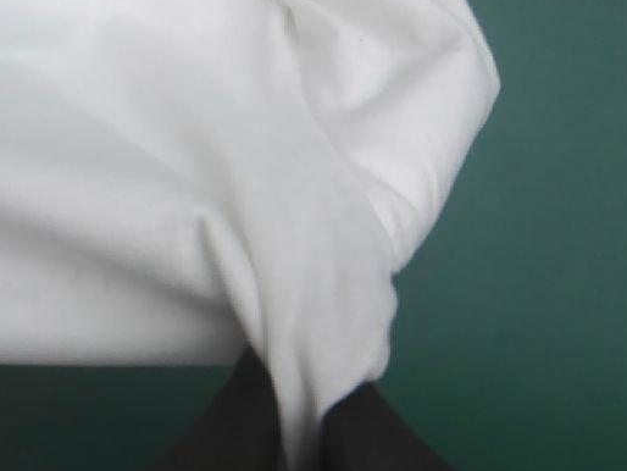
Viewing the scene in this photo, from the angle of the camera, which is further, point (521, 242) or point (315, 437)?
point (521, 242)

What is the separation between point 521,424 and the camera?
27.4cm

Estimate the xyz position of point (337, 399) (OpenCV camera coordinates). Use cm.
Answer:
(0.3, 2.4, 9.1)

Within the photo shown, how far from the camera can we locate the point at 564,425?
274 mm

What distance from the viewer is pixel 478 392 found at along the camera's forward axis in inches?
10.68

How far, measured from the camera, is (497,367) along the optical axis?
0.271 meters

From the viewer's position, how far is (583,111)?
0.260 metres

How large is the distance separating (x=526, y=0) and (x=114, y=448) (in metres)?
0.261

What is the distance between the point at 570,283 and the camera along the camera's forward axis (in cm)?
26.8

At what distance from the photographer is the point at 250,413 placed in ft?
0.284

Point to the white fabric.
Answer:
(146, 155)

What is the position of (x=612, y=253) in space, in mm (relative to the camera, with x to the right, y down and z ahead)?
(129, 7, 267)

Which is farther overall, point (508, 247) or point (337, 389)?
point (508, 247)

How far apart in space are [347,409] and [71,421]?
216mm

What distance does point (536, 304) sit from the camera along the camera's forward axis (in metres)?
0.269

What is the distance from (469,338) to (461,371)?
1.5 cm

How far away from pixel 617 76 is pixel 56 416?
0.281 metres

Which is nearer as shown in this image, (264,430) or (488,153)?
(264,430)
